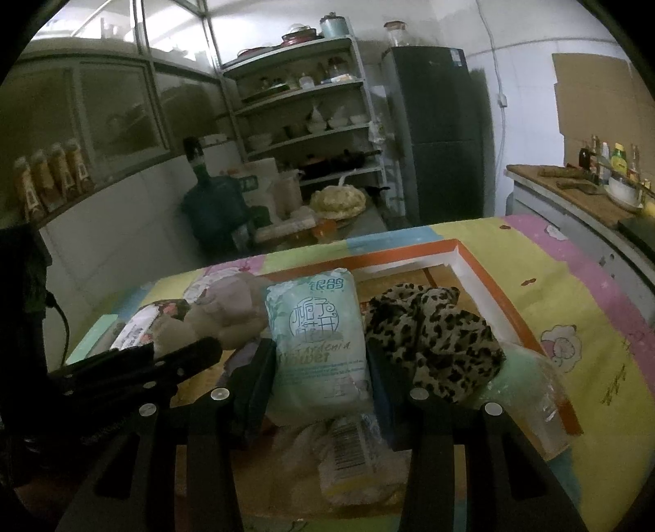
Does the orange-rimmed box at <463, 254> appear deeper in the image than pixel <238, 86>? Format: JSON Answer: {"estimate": false}
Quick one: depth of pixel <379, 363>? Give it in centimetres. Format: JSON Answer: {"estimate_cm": 9.6}
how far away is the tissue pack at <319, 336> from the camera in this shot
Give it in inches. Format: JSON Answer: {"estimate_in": 4.4}
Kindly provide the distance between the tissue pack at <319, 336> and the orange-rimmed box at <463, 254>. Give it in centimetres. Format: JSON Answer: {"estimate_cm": 19.7}
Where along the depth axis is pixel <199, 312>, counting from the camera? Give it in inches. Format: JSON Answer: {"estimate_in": 6.6}
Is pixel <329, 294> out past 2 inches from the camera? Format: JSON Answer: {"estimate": true}
